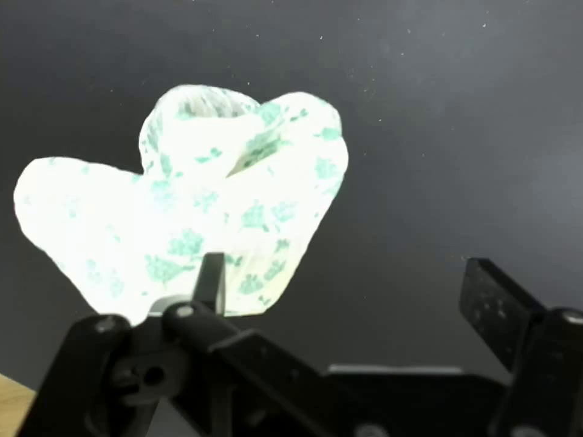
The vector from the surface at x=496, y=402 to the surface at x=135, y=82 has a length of 37.5 centimeters.
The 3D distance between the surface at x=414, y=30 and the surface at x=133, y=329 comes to 36.0 centimeters.
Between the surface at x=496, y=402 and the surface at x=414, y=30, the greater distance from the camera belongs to the surface at x=414, y=30.
